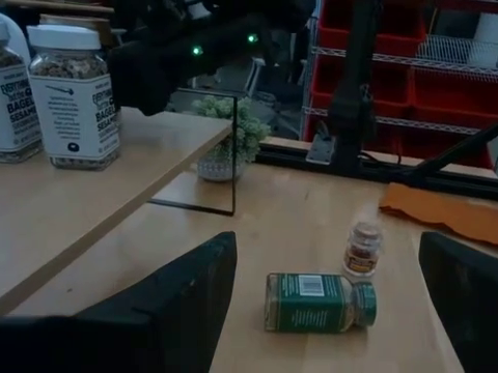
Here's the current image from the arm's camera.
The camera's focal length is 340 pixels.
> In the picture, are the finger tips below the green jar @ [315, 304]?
No.
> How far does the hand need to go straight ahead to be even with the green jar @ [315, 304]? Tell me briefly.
It's 16.2 centimetres.
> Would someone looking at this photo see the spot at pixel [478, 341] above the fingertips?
No.
